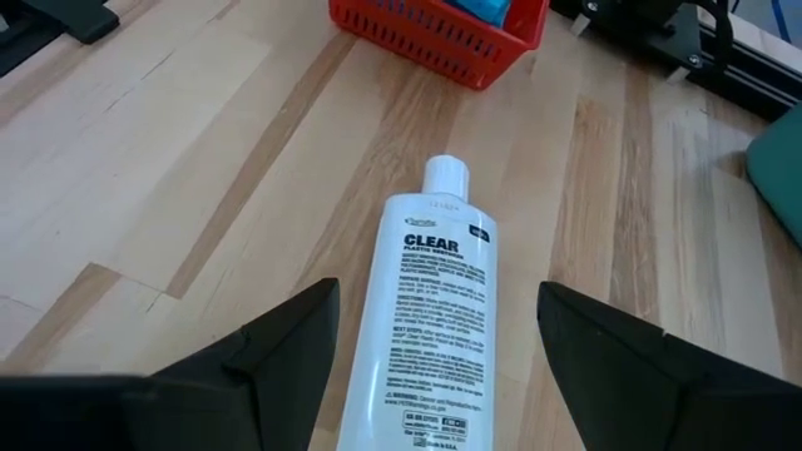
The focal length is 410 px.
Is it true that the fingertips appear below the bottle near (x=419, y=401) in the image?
no

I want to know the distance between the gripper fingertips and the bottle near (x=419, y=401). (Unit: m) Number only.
0.080

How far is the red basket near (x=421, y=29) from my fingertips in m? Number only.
0.225

